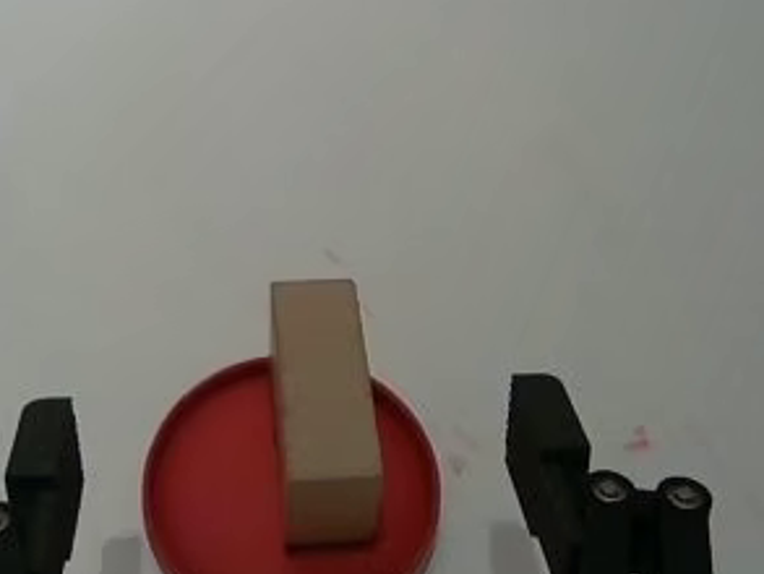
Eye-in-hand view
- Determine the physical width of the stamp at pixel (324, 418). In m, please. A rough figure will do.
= 0.02
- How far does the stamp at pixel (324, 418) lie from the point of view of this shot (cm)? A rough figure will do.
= 21
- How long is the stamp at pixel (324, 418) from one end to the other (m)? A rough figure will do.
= 0.06
